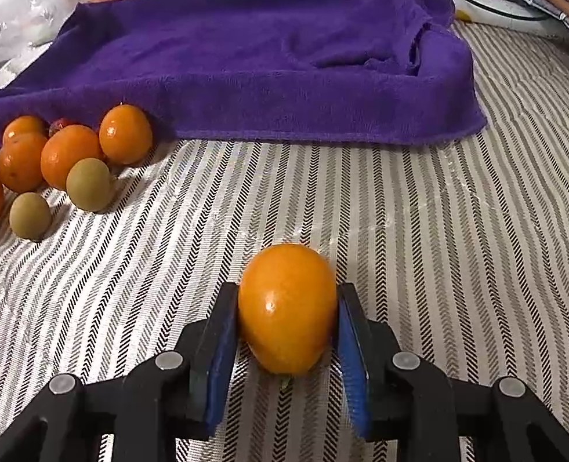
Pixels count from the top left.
Depth of the point at 325,73 from the viewer (m)? No need to be exact. Leave out the unit. -> 0.16
The point at 308,21 vs the point at 507,255: is the first one farther from the camera? Answer yes or no. -> yes
Is the point at 245,388 more than 0.08 m from where the picture was taken? Answer yes or no. -> yes
Could you estimate how far the point at 451,393 is from the camera (m)? No need to be exact. Leave out the unit. -> 0.07
Quick one: depth of the point at 500,47 (m)? No need to be exact. Leave out the unit. -> 0.25
